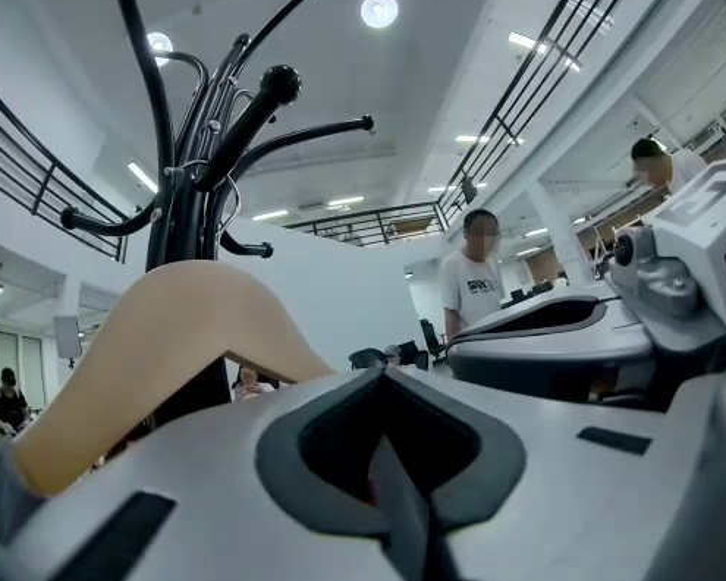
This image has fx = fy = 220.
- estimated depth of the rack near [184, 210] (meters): 0.14
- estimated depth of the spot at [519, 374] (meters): 0.09
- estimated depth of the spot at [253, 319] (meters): 0.11
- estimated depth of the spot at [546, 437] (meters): 0.04
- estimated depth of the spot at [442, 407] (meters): 0.07
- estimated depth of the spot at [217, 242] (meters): 0.16
